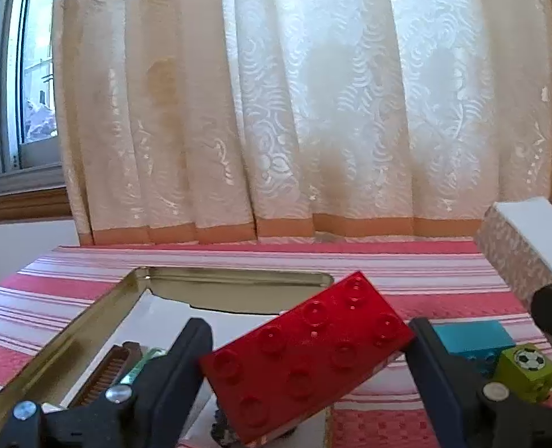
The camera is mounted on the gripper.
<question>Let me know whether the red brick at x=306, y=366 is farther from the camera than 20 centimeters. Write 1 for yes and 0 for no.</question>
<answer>0</answer>
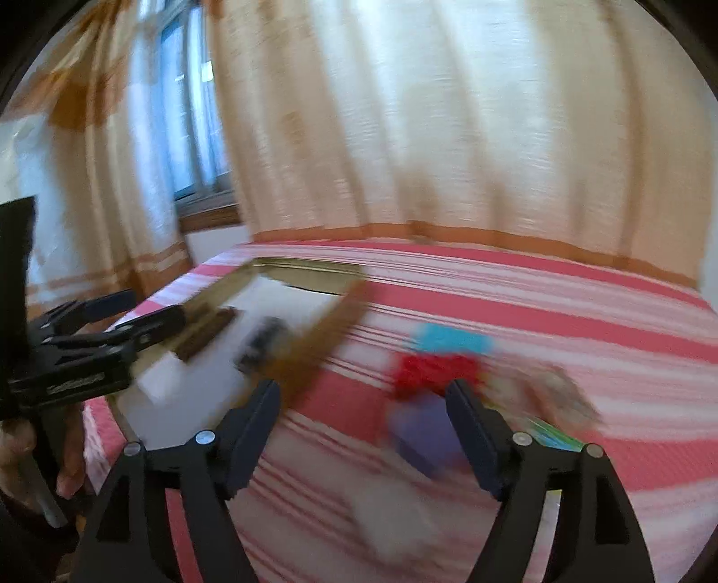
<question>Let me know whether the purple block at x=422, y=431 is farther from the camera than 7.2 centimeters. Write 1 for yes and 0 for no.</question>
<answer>1</answer>
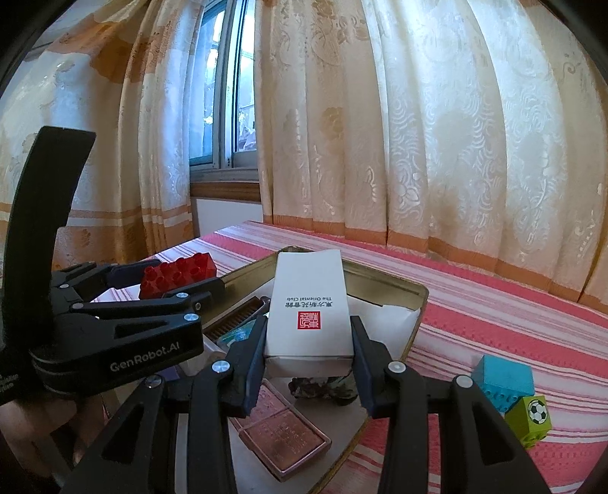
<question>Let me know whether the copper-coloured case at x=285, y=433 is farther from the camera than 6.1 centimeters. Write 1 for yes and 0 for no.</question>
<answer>1</answer>
